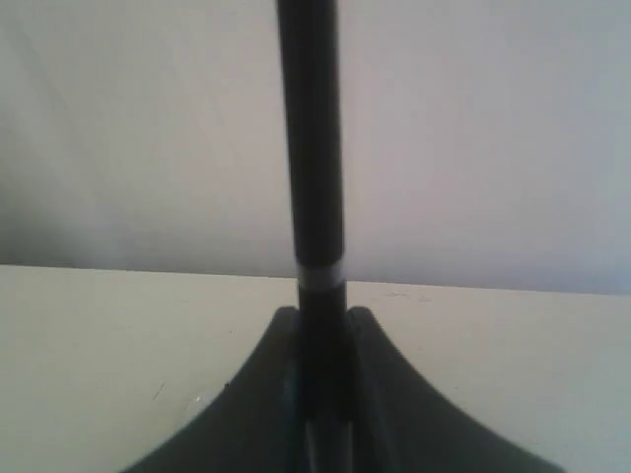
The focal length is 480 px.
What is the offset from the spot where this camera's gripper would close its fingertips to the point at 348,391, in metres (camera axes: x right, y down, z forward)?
(0.006, 0.004, -0.017)

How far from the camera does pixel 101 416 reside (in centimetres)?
66.0

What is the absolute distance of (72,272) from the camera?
1.019m

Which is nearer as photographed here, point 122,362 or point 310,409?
point 310,409

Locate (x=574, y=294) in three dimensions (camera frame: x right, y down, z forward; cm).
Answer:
(37.4, 11.4, 70.8)

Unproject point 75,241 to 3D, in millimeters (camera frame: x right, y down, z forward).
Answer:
(-518, 58, 1061)

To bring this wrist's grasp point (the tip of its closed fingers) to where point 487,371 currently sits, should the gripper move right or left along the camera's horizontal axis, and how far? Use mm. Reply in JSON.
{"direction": "right", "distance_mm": 214}

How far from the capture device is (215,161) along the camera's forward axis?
0.828m

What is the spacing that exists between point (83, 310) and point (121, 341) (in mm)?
149

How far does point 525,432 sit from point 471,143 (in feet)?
1.211

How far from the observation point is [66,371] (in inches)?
29.65

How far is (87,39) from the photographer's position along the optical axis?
0.760 meters

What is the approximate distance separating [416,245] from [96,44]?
1.965ft

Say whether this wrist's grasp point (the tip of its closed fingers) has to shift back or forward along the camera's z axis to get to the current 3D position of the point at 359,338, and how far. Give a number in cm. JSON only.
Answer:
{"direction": "back", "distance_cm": 2.1}

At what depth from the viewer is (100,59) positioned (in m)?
0.776

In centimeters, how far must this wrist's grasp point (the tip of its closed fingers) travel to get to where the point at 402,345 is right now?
58.6

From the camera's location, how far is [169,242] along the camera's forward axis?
3.208 ft

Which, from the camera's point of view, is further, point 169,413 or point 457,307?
point 457,307

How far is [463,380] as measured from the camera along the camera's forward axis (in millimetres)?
605

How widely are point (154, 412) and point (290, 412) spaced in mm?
641

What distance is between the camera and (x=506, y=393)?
0.579 meters

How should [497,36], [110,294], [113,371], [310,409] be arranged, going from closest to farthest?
[310,409]
[497,36]
[113,371]
[110,294]

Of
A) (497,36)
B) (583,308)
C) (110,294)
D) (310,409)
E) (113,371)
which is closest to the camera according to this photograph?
(310,409)

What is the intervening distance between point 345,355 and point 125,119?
82.5 centimetres

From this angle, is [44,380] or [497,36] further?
[44,380]

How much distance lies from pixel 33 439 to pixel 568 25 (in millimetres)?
849

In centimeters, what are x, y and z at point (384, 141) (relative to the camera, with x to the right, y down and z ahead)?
(10.2, -11.0, 72.0)
